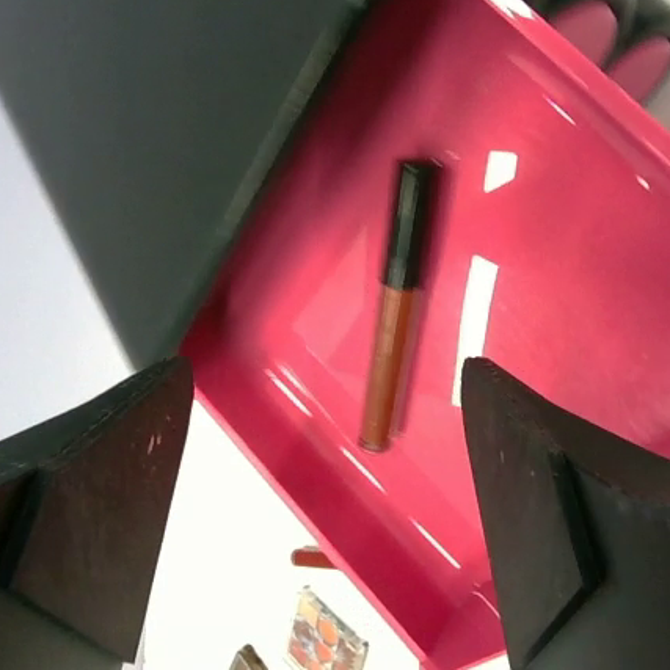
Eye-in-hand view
Input: Check which is nearer my gripper tips — the small peach palette or the lip gloss at (418, 174).
Output: The lip gloss
